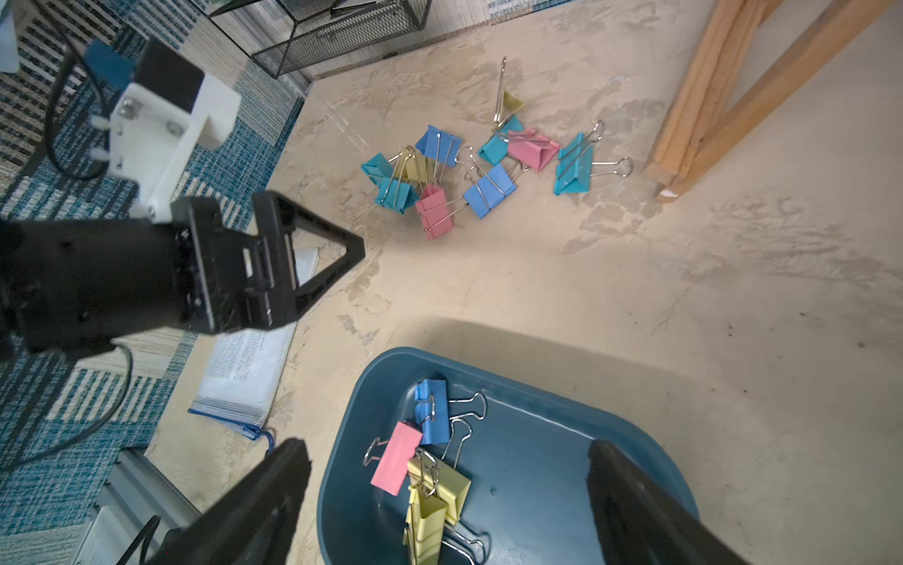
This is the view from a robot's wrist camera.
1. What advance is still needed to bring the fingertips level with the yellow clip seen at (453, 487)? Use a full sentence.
Moving straight along its axis, the tool tip reaches the level of the yellow clip seen at (453, 487) after 9.7 cm.
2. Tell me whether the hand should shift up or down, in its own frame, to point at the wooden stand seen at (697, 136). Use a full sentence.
In the end effector's frame, the vertical direction toward the wooden stand seen at (697, 136) is up.
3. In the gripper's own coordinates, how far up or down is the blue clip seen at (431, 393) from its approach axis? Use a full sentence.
The up/down move of the end effector in its own frame that lines it up with the blue clip seen at (431, 393) is 12.8 cm down.
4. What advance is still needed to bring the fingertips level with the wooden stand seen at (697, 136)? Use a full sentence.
Moving straight along its axis, the tool tip reaches the level of the wooden stand after 20.1 cm.
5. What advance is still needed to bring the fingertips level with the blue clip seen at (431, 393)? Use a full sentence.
Moving straight along its axis, the tool tip reaches the level of the blue clip seen at (431, 393) after 15.4 cm.
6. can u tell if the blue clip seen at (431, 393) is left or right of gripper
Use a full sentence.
In the photo, the blue clip seen at (431, 393) is found to the left of the gripper.
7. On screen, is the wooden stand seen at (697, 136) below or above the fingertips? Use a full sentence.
In the picture, the wooden stand seen at (697, 136) is above the fingertips.
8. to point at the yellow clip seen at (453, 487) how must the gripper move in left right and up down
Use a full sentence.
For a straight-on approach to the yellow clip seen at (453, 487), shift the end effector 0.5 cm right and 16.7 cm down.
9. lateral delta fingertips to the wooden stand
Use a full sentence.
Laterally, the wooden stand lies away from the gripper tips by 19.0 cm right.
